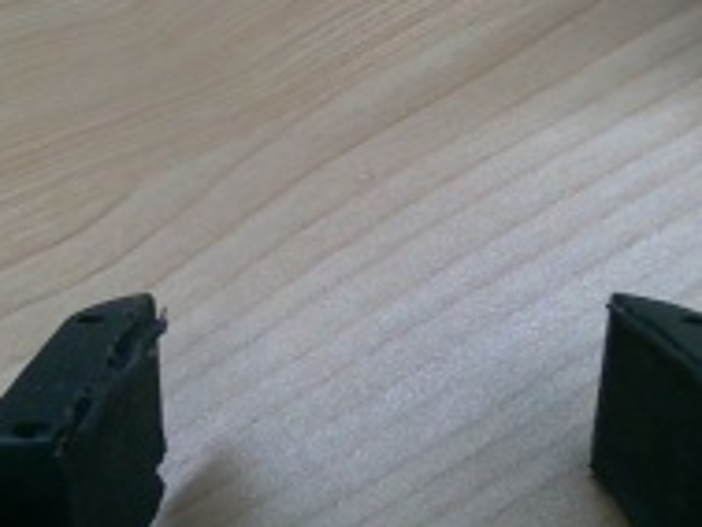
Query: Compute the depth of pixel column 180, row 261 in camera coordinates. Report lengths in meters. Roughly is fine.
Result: About 0.13 m
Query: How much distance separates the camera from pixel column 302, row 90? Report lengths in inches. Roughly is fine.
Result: About 6 in
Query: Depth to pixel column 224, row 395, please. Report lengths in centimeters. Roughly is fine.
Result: About 12 cm
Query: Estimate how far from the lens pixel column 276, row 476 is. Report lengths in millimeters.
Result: About 109 mm
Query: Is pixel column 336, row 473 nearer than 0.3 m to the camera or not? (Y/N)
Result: Y
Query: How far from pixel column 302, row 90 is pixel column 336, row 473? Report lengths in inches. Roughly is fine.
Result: About 3 in
